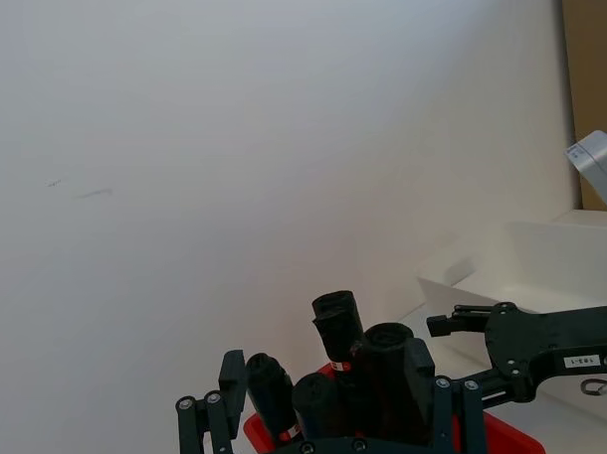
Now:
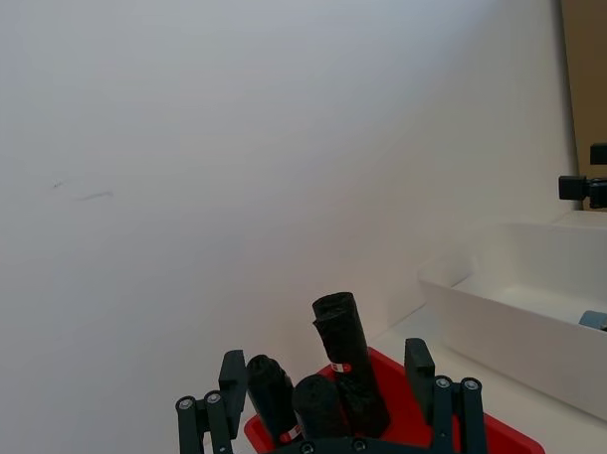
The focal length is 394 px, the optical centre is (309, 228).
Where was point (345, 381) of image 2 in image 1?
[345, 380]
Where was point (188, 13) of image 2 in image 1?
[187, 10]
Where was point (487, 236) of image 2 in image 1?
[487, 235]
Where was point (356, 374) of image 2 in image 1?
[356, 372]
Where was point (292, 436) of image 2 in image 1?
[291, 435]
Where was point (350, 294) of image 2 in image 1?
[350, 293]
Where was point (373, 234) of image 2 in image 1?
[373, 233]
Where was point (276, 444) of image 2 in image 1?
[276, 443]
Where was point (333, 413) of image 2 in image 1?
[333, 412]
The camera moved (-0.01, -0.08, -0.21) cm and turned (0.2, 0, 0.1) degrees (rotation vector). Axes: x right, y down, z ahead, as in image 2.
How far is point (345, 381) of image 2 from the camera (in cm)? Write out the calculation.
Same point in image 1: (345, 380)
Lens distortion: small
With the camera's turn undone = (345, 380) rotated by (-0.2, 0, -0.1) degrees = (345, 382)
Disparity in y = 382 - 381 = 1 px, too small to triangulate
Depth ≈ 42.9 cm
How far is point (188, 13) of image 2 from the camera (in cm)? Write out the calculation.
Same point in image 1: (187, 10)
Lens distortion: small
With the camera's turn undone = (187, 10) rotated by (-0.2, 0, -0.1) degrees = (187, 12)
Disparity in x = 187 - 188 = -1 px, too small to triangulate
Depth ≈ 45.1 cm
